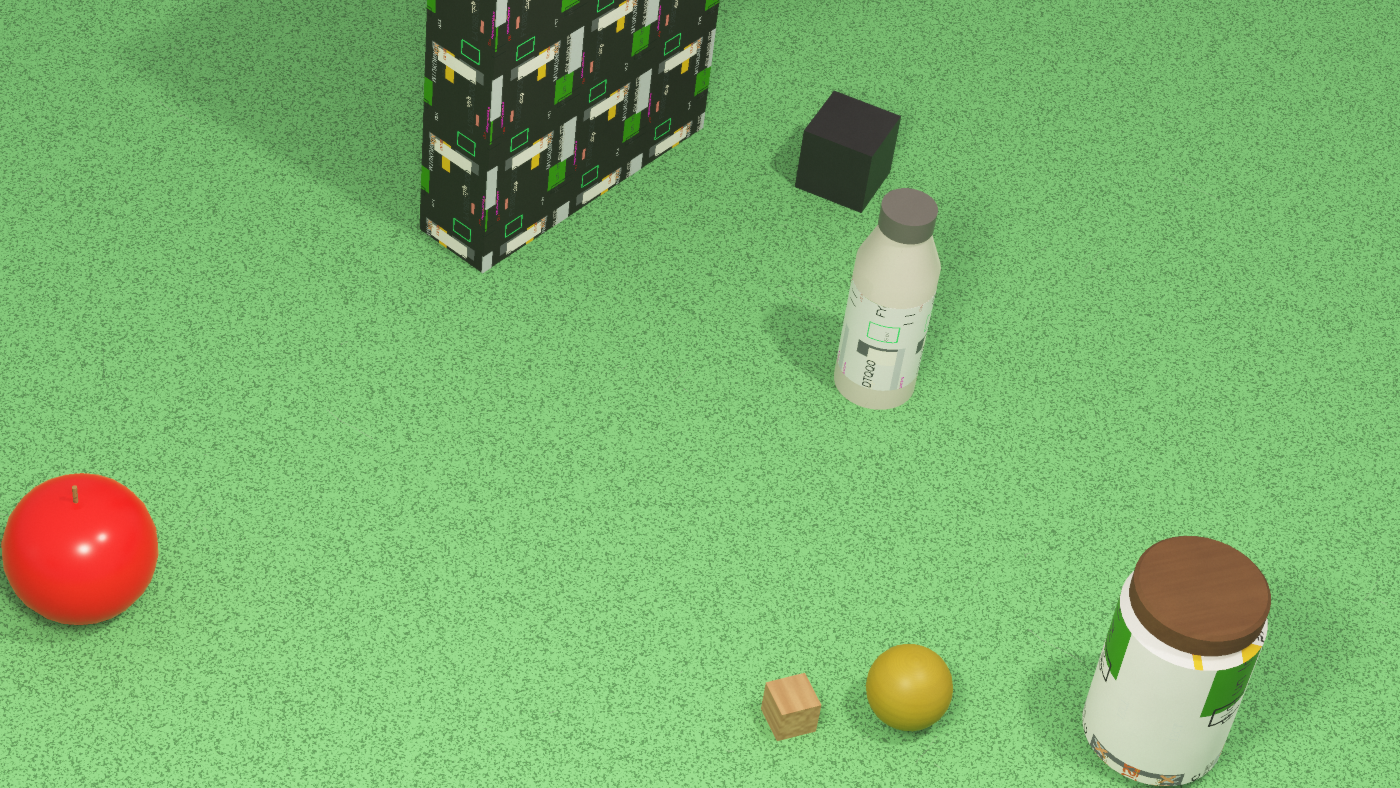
depth offset the spot at pixel <81, 39> relative to the ball near <909, 687> (m) = 0.34
depth offset the cube near <847, 151> relative to the spot at pixel <109, 596> (m) = 0.28
the jar near <1177, 660> vs the spot at pixel <1290, 398> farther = spot at pixel <1290, 398>
the jar near <1177, 660> / the spot at pixel <109, 596> distance (m) = 0.51
farther item, the spot at pixel <928, 173> vs the spot at pixel <130, 718> = spot at pixel <928, 173>
dist the ball near <909, 687> to the bottle near <890, 303> (m) = 0.23
sensor-to-bottle near <890, 303> distance (m) = 1.43
depth at the spot at pixel <630, 752> (m) = 1.30
